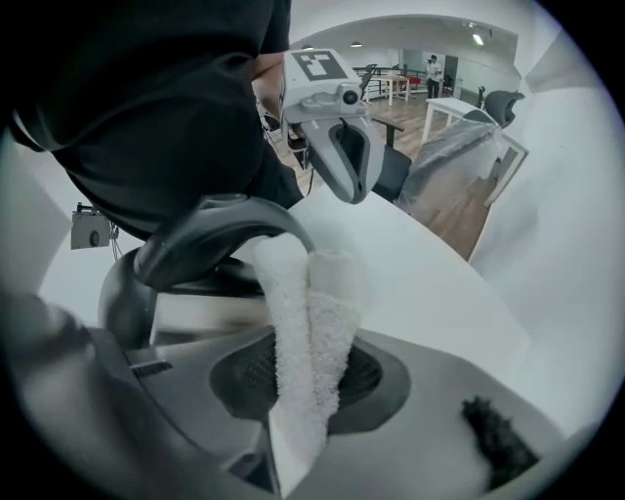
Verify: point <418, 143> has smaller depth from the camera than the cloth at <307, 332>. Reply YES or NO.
NO
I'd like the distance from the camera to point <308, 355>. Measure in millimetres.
68 millimetres
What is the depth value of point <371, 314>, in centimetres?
21.7 centimetres
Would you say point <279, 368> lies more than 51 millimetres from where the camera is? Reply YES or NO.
YES
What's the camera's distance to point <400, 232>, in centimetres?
26.5 centimetres
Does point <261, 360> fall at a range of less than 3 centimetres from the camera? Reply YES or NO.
NO
